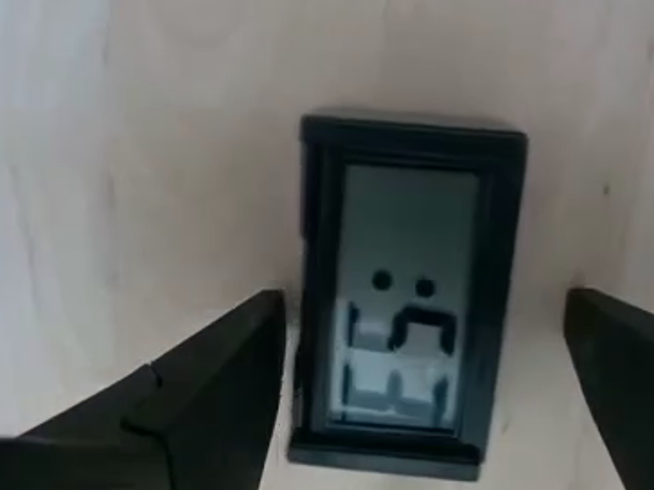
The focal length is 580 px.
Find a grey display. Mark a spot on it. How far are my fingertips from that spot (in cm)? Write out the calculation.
Where the fingertips would meet: at (423, 309), depth: about 11.0 cm
Grey display: at (408, 295), depth: about 9.8 cm
Ahead = object depth - fingertip depth = 9.8 - 11.0 = -1.2 cm
Right of the fingertips: about -0.4 cm
Down from the fingertips: about -0.4 cm
Straight-line distance = sqrt(ahead^2 + right^2 + down^2) = sqrt((-1.2)^2 + (-0.4)^2 + (-0.4)^2) = 1.3 cm
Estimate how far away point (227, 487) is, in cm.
7.7
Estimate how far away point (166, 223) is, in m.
0.103
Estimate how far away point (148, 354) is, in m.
0.111
